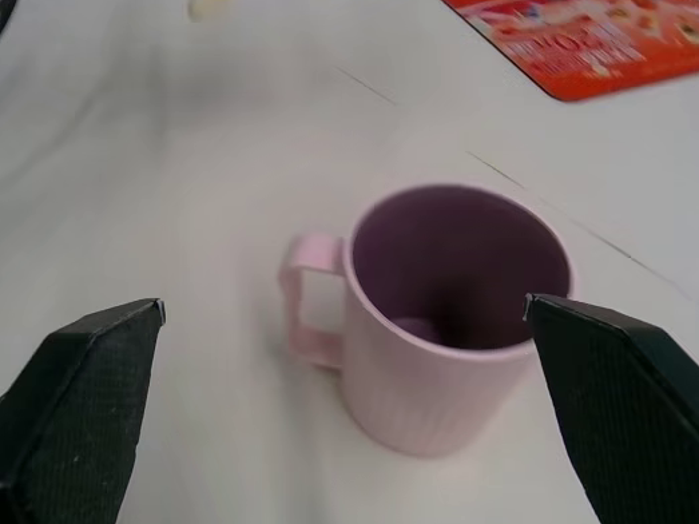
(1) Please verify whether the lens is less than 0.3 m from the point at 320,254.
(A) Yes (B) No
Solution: A
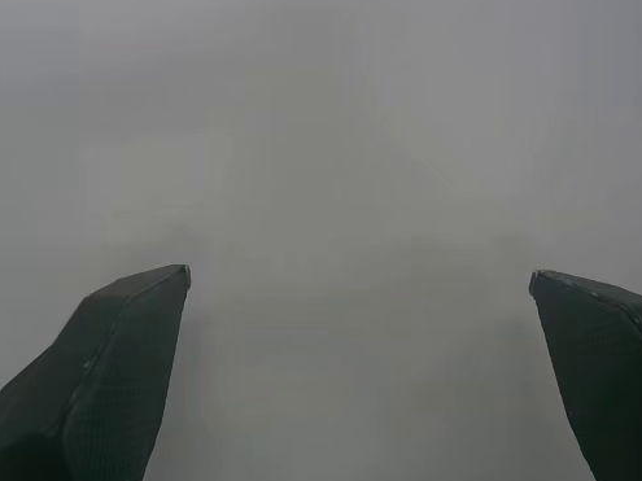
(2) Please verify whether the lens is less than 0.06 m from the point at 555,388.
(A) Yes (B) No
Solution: B
